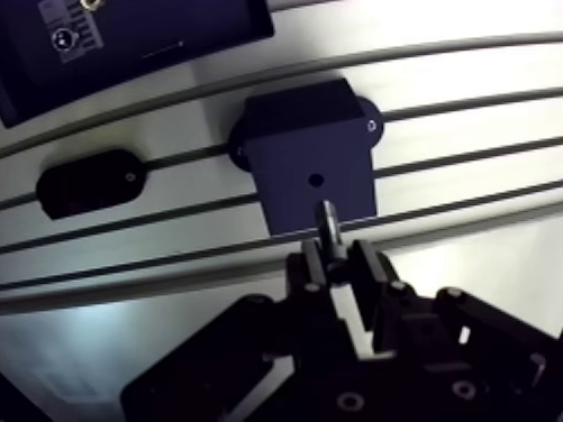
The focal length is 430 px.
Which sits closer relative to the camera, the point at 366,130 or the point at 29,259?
the point at 366,130

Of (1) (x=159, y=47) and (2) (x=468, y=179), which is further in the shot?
(2) (x=468, y=179)

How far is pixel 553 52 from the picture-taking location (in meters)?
0.287

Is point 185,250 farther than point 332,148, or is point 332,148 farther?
point 185,250

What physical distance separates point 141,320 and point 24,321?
15.2 centimetres

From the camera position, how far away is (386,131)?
0.328 metres

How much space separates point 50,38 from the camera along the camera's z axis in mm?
258

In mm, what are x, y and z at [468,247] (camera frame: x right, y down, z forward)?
(182, 35, 393)

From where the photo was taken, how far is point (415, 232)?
391mm

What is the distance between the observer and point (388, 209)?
37.2 cm

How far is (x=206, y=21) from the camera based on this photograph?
264 mm

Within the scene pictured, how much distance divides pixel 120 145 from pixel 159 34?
0.099m

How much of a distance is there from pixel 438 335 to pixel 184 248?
0.310m

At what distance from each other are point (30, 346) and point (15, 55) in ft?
1.197

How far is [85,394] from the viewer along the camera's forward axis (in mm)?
518

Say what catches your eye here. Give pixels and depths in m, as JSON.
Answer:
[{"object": "bolt", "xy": [328, 221], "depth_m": 0.192}, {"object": "block", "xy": [285, 140], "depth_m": 0.250}]

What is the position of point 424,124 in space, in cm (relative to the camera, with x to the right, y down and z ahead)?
(11.3, -6.9, 32.4)

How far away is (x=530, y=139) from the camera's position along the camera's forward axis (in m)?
0.336
